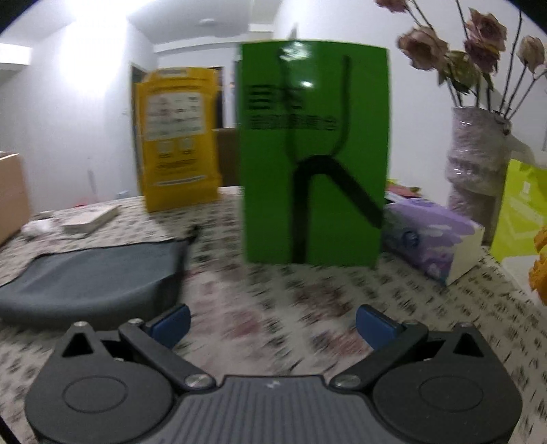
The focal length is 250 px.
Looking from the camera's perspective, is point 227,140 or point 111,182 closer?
point 227,140

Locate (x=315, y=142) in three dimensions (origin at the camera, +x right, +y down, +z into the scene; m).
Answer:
(0.042, -0.109, 0.252)

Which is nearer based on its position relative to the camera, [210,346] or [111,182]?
[210,346]

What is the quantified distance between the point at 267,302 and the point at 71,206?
3.217m

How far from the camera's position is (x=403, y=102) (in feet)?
2.132

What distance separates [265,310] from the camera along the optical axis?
0.784ft

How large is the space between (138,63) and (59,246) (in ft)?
12.874

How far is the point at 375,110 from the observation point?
0.227 meters

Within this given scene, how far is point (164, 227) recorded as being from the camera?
17.04 inches

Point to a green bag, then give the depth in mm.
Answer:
[315, 154], 257 mm

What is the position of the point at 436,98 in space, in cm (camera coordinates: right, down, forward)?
(44.0, -40.4, 50.3)

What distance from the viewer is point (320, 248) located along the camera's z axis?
303 millimetres

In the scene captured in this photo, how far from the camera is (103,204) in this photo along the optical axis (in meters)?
0.622

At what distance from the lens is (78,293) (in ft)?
0.713

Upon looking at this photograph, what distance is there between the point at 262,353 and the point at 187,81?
49.0cm

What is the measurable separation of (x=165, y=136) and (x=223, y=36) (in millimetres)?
4436

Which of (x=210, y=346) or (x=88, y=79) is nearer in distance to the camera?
(x=210, y=346)

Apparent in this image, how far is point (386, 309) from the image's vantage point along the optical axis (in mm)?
231
